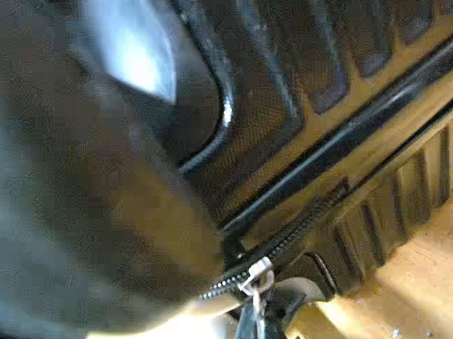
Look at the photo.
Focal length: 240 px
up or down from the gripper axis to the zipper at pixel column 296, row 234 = Up
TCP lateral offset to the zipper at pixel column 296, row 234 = Right by 2 cm
